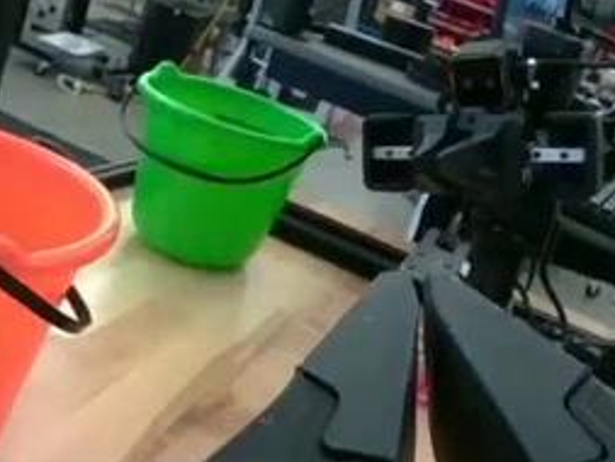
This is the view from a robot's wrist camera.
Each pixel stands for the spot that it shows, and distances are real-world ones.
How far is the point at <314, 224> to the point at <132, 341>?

approximately 34.3 centimetres

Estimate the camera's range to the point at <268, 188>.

approximately 65.3 centimetres

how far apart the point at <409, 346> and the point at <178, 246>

approximately 59.4 centimetres

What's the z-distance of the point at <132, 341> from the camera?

approximately 54.1 centimetres

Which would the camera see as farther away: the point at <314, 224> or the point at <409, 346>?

the point at <314, 224>

